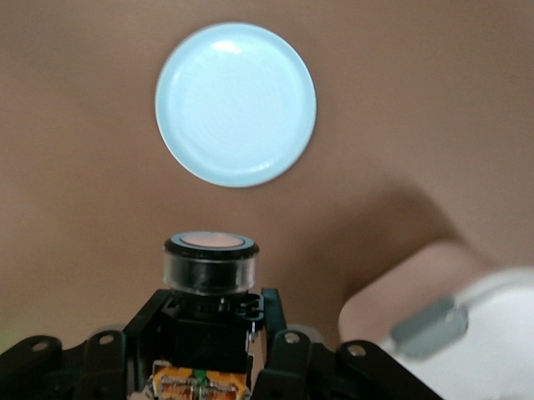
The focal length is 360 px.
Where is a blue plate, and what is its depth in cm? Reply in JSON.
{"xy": [235, 96], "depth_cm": 43.2}
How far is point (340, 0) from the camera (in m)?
0.405
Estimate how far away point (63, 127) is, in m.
0.459
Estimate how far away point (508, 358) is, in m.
0.323
